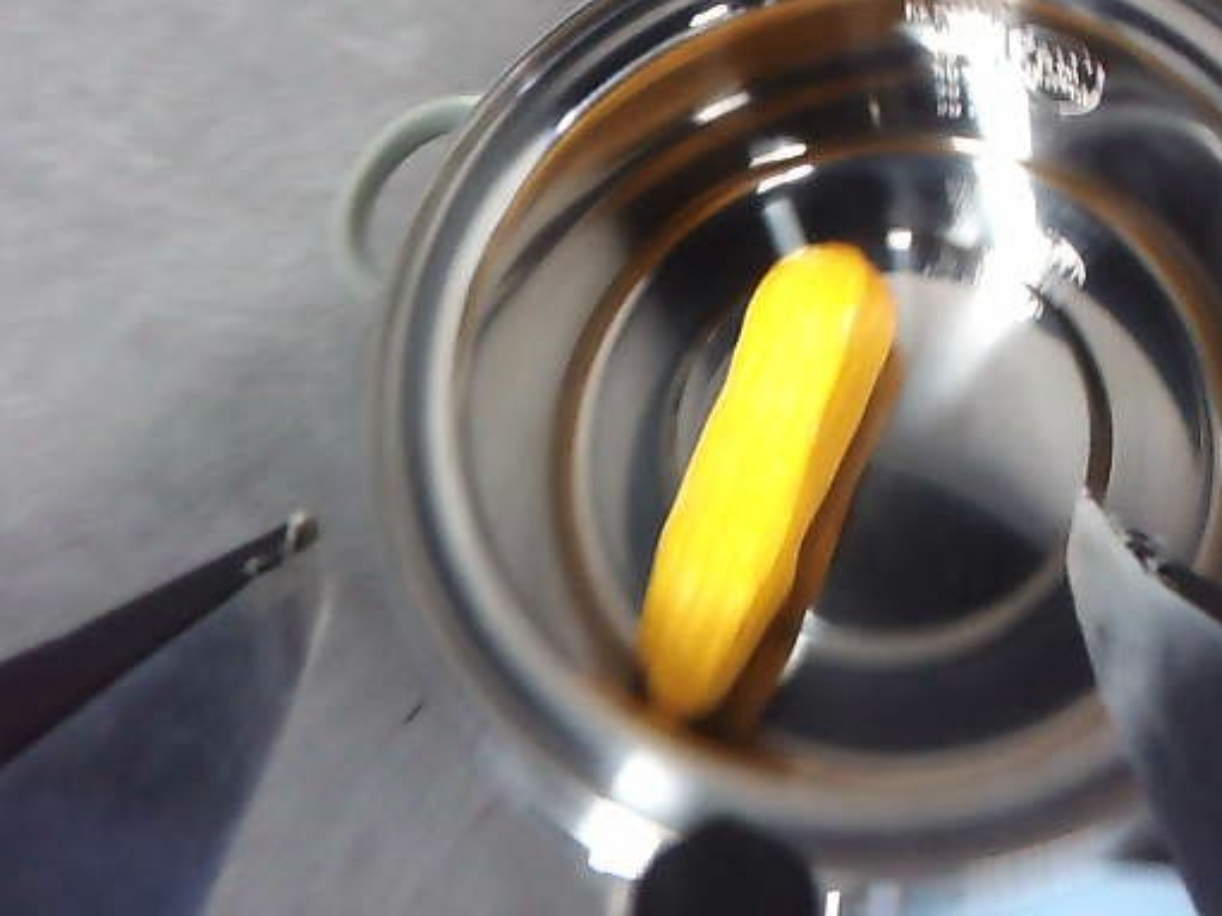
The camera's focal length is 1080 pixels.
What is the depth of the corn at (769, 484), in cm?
29.8
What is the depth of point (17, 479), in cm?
45.1
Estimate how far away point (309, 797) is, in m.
0.37
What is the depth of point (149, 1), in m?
0.56
